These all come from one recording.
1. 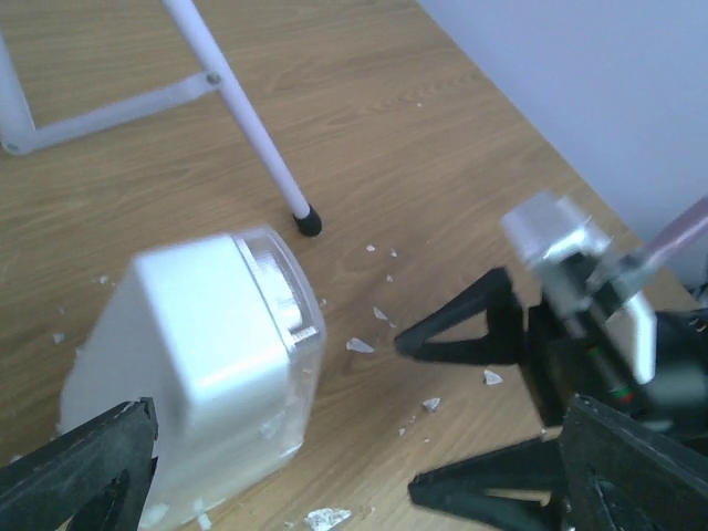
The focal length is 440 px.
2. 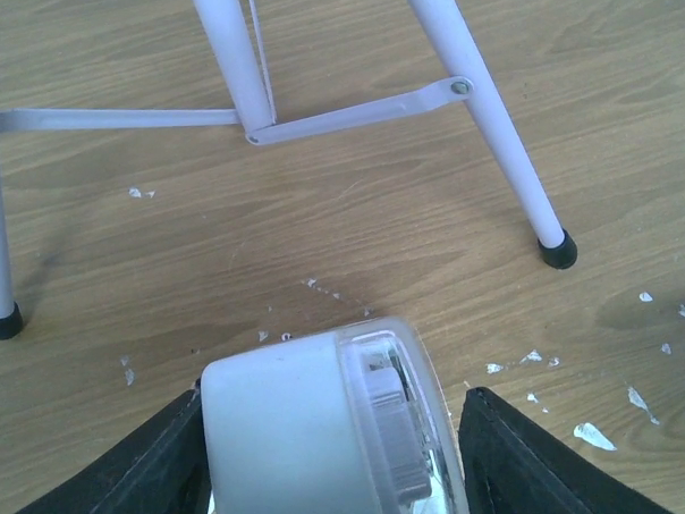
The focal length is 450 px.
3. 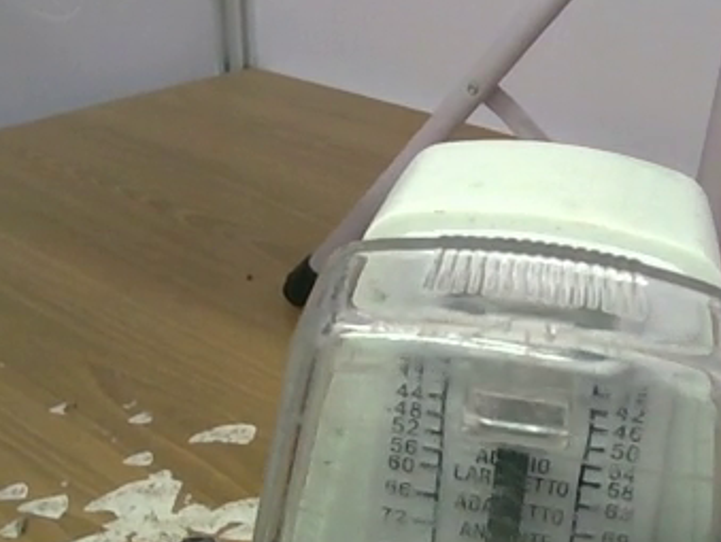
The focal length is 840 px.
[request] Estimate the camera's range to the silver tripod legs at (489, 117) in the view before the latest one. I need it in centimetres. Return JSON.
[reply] {"result_cm": 18.4}
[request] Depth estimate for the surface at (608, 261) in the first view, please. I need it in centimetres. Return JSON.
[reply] {"result_cm": 15.7}
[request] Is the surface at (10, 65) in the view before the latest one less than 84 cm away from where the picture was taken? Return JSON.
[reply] {"result": true}
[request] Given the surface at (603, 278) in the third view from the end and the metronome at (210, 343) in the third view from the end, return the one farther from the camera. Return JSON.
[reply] {"result": "surface at (603, 278) in the third view from the end"}
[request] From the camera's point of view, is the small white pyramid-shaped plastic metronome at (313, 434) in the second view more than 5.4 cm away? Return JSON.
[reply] {"result": true}
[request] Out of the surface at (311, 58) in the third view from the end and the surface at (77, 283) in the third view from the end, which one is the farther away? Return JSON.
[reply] {"result": "surface at (311, 58) in the third view from the end"}
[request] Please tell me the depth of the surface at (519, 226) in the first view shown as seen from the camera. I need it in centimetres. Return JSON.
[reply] {"result_cm": 18.1}
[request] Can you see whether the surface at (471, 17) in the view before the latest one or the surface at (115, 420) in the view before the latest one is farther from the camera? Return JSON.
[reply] {"result": "surface at (471, 17) in the view before the latest one"}
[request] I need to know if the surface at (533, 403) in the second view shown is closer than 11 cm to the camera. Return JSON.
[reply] {"result": false}
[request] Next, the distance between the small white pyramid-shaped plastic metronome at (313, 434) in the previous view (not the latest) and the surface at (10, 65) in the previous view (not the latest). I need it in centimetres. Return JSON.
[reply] {"result_cm": 41.7}
